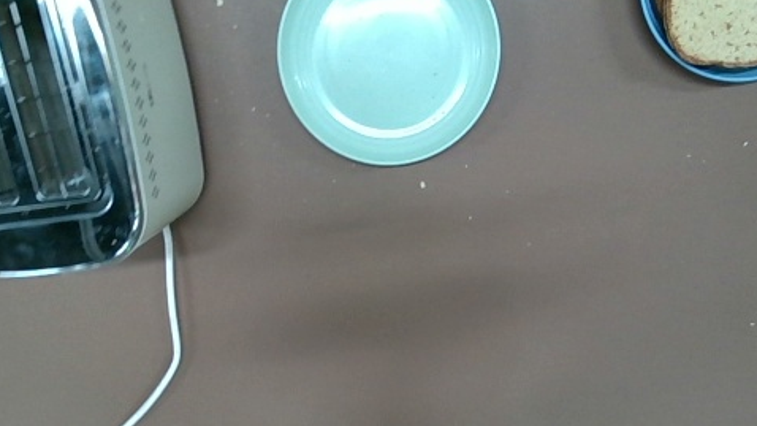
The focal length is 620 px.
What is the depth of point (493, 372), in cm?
66.2
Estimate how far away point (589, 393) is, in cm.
66.7
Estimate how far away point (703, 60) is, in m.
0.529
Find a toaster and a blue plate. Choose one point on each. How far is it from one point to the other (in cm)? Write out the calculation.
Toaster: at (24, 29), depth: about 41.1 cm
Blue plate: at (390, 41), depth: about 56.0 cm
Gap across the image: about 25.5 cm
Depth gap = 56.0 - 41.1 = 14.9 cm
Straight-line distance = sqrt(gap across the image^2 + depth gap^2) = sqrt(25.5^2 + 14.9^2) = 29.5 cm
